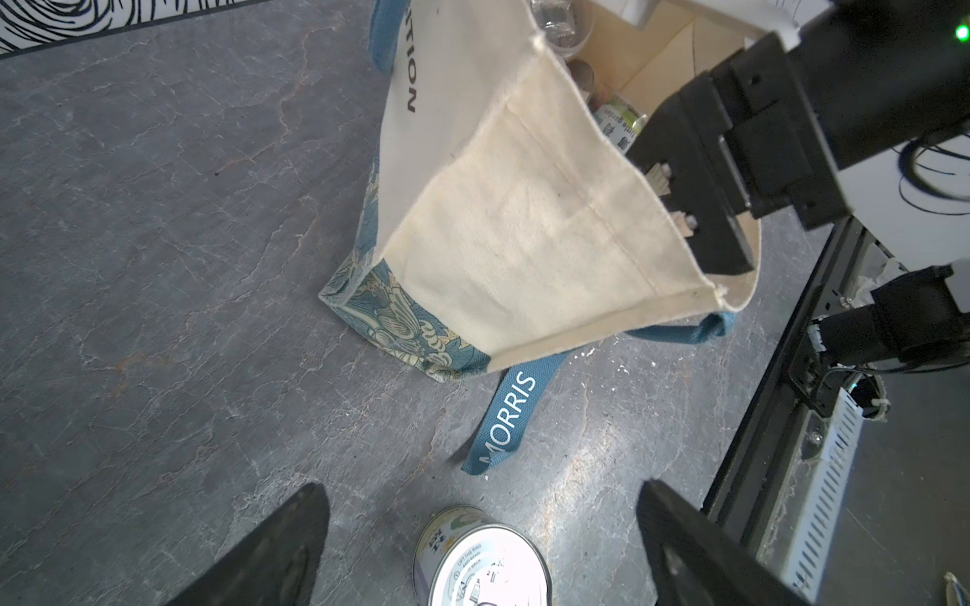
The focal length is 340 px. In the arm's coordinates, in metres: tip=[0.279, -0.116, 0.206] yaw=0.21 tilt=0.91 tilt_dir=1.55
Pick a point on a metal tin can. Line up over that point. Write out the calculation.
Metal tin can: at (480, 564)
Where the gripper would land: (412, 477)
Error right in the picture ≈ 0.034 m
Error up in the picture ≈ -0.042 m
Picture right, in the arm's axes = (cos(yaw), sin(yaw)) = (cos(0.21), sin(0.21)) = (0.978, 0.208)
Picture up, in the arm's axes = (-sin(yaw), cos(yaw)) = (-0.208, 0.978)
Move = error right * picture right + error up * picture up = 0.034 * (0.978, 0.208) + (-0.042) * (-0.208, 0.978) = (0.042, -0.034) m
Goal = tip + move = (0.279, -0.116) + (0.042, -0.034) = (0.321, -0.150) m
Distance to move = sqrt(0.042^2 + (-0.034)^2) = 0.054 m
Lined up already (within 0.02 m)? 0.054 >= 0.02, so no
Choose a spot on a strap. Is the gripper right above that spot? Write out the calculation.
Strap: at (523, 384)
Where the gripper would land: (412, 477)
Error right in the picture ≈ 0.095 m
Error up in the picture ≈ 0.073 m
Picture right, in the arm's axes = (cos(yaw), sin(yaw)) = (cos(0.21), sin(0.21)) = (0.978, 0.208)
Picture up, in the arm's axes = (-sin(yaw), cos(yaw)) = (-0.208, 0.978)
Move = error right * picture right + error up * picture up = 0.095 * (0.978, 0.208) + 0.073 * (-0.208, 0.978) = (0.078, 0.091) m
Goal = tip + move = (0.279, -0.116) + (0.078, 0.091) = (0.357, -0.025) m
Distance to move = sqrt(0.078^2 + 0.091^2) = 0.120 m
Lined up (within 0.02 m)? 0.120 >= 0.02, so no
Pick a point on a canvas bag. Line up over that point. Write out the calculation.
Canvas bag: at (520, 251)
Where the gripper would land: (412, 477)
Error right in the picture ≈ 0.022 m
Error up in the picture ≈ 0.089 m
Picture right, in the arm's axes = (cos(yaw), sin(yaw)) = (cos(0.21), sin(0.21)) = (0.978, 0.208)
Picture up, in the arm's axes = (-sin(yaw), cos(yaw)) = (-0.208, 0.978)
Move = error right * picture right + error up * picture up = 0.022 * (0.978, 0.208) + 0.089 * (-0.208, 0.978) = (0.003, 0.092) m
Goal = tip + move = (0.279, -0.116) + (0.003, 0.092) = (0.282, -0.024) m
Distance to move = sqrt(0.003^2 + 0.092^2) = 0.092 m
Lined up already (within 0.02 m)? 0.092 >= 0.02, so no
